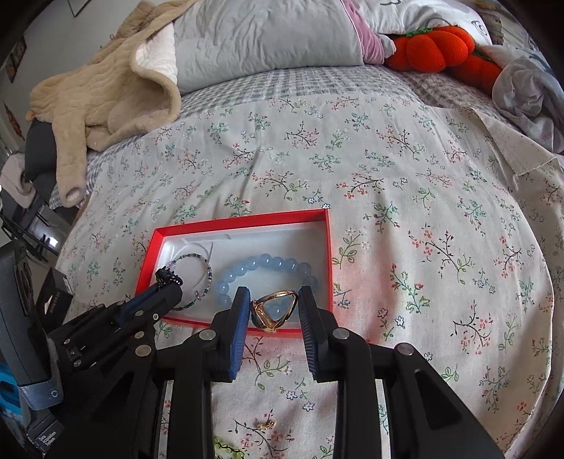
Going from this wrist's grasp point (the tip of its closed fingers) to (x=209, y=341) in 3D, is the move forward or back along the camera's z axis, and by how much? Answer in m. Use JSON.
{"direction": "back", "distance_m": 0.059}

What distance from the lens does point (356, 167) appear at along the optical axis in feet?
0.894

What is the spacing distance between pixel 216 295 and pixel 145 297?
0.062 meters

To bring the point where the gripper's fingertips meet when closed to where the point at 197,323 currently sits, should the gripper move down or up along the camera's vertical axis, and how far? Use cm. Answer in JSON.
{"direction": "down", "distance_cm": 2.8}

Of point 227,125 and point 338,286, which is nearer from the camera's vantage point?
point 338,286

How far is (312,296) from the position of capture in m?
0.105

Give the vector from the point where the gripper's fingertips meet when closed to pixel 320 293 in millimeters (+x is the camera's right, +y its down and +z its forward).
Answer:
(30, 2, 18)

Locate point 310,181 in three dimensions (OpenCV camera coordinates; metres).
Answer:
(0.044, -0.071, 0.262)

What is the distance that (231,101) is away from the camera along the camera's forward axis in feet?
1.296

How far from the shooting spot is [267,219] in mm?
183

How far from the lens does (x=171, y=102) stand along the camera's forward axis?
40.4 centimetres

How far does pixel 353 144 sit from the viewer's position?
11.96 inches

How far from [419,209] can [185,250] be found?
260 millimetres

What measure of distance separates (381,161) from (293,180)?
13.5cm

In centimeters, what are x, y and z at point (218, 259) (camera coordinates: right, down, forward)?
(-5.3, 1.9, 19.6)

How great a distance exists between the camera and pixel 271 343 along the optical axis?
6.92 inches

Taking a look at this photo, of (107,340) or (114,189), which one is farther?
(114,189)

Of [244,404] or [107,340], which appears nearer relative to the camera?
[107,340]

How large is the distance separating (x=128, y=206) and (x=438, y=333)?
1.674ft

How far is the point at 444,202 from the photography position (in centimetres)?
19.7

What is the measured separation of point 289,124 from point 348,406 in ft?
1.246

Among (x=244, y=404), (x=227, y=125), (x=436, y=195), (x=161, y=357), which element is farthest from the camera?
(x=227, y=125)

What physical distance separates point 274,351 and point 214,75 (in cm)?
73.2

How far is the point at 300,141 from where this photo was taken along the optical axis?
1.091 ft

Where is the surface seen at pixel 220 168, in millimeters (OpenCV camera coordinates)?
(-97, -124, 358)

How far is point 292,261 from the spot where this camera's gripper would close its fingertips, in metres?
0.042

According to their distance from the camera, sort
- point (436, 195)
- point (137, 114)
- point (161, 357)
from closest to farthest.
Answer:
point (161, 357), point (436, 195), point (137, 114)
